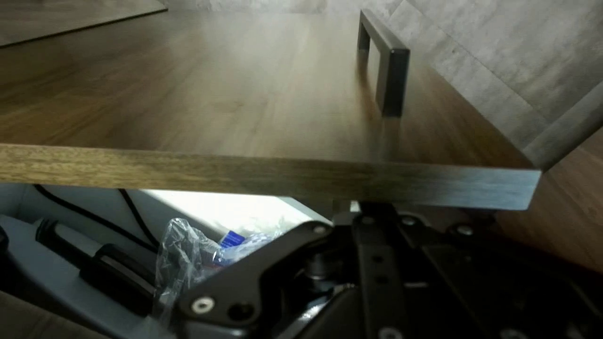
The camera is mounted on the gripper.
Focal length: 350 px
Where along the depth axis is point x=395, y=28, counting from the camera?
Seen from the camera, point x=395, y=28 lies at a depth of 0.719 meters.

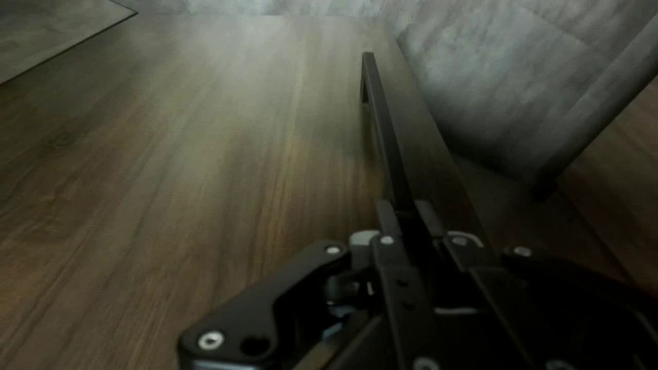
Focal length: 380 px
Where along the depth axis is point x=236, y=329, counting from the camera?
Seen from the camera, point x=236, y=329 lies at a depth of 0.087 meters.

